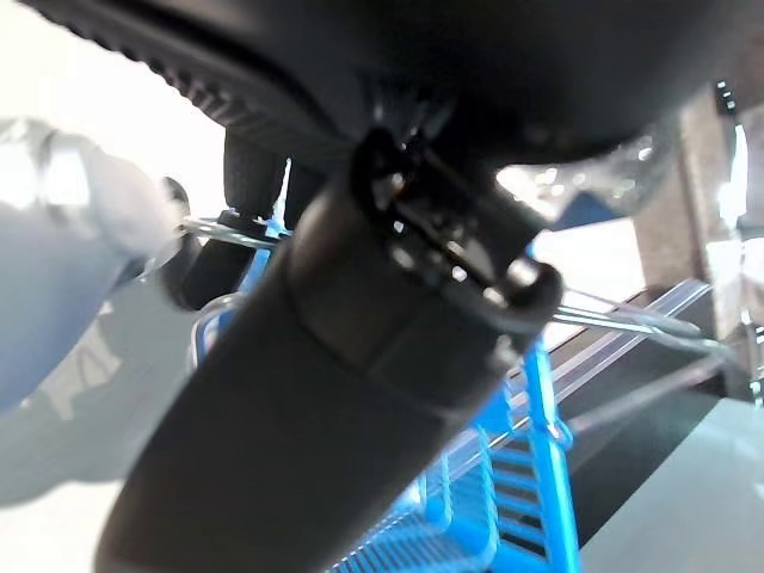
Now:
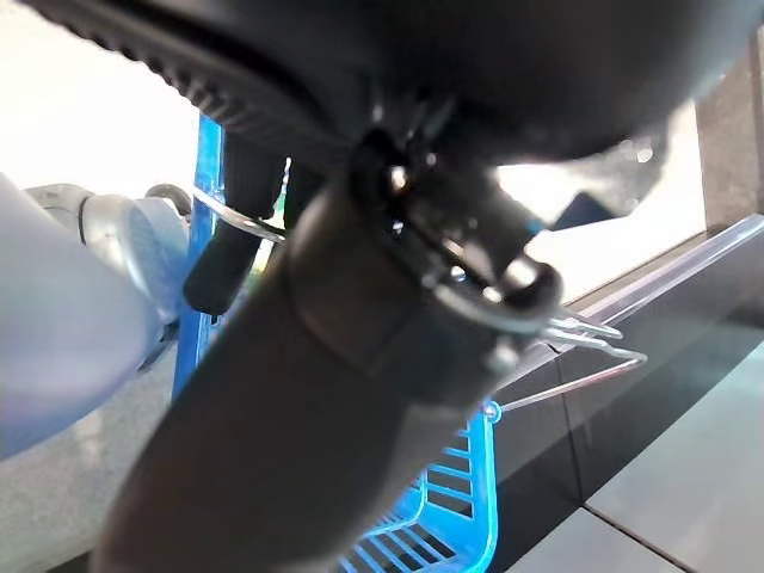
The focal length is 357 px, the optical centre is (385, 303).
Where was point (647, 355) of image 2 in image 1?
hidden
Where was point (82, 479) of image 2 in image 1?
out of view
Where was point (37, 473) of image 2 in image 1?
out of view
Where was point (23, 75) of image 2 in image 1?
out of view
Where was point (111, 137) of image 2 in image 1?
out of view
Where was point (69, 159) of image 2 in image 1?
out of view
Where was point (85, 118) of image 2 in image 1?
out of view
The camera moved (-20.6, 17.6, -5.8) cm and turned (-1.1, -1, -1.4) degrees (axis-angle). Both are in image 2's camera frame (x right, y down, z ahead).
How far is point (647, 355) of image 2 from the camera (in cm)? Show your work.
Match in image 1: hidden, so can't triangulate
Estimated depth ≈ 70.2 cm
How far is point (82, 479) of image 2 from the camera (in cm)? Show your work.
Match in image 1: out of view, so can't triangulate
Estimated depth ≈ 45.2 cm
